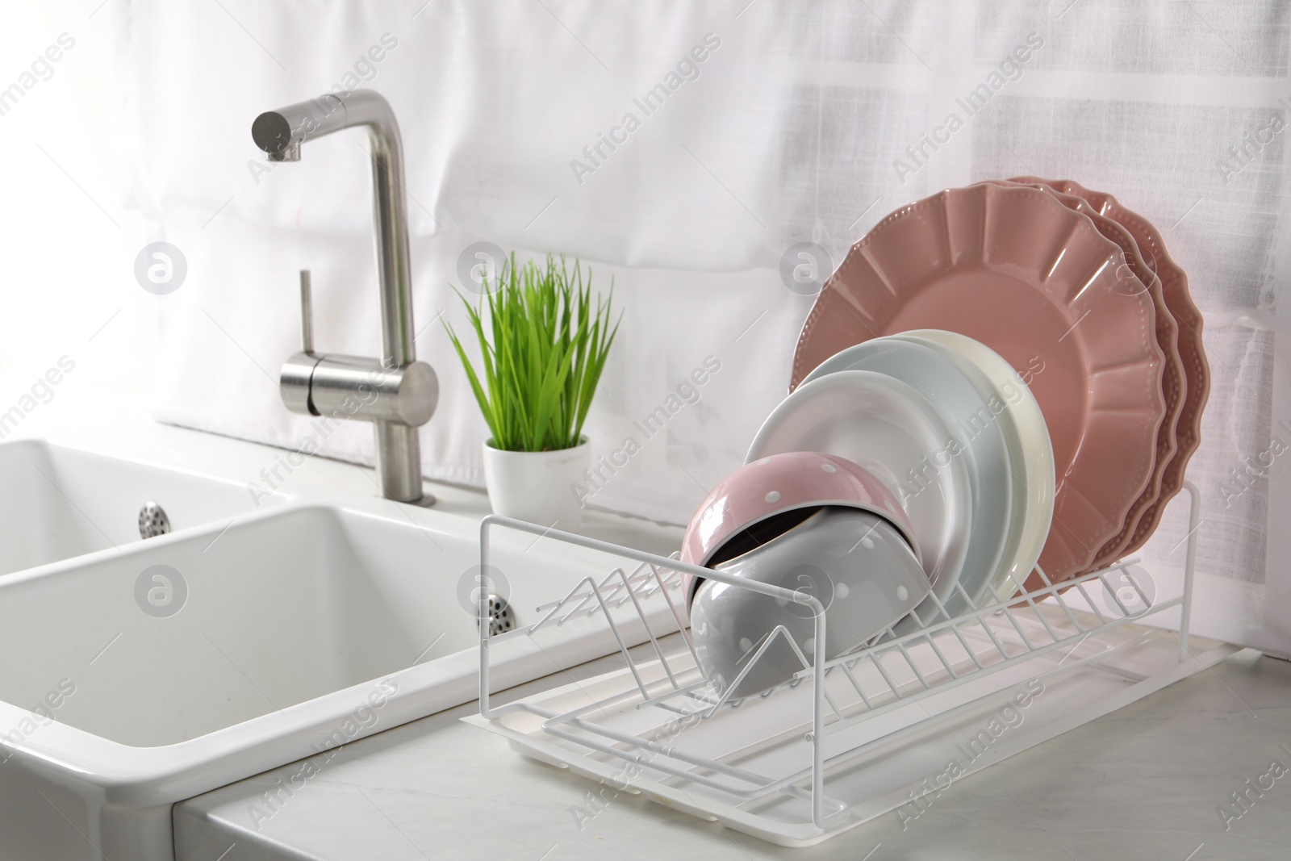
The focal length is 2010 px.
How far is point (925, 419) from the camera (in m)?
1.240
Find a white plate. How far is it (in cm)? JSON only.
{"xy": [974, 441], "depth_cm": 123.9}
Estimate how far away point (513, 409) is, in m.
1.549
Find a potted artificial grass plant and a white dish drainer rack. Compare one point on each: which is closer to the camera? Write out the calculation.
Potted artificial grass plant: at (537, 385), depth ≈ 154.1 cm
White dish drainer rack: at (838, 700), depth ≈ 125.9 cm
Depths: 125.9 < 154.1
Closer to the camera: white dish drainer rack
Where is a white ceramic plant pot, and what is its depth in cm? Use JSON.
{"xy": [537, 483], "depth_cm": 155.1}
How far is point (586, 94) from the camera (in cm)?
158.8
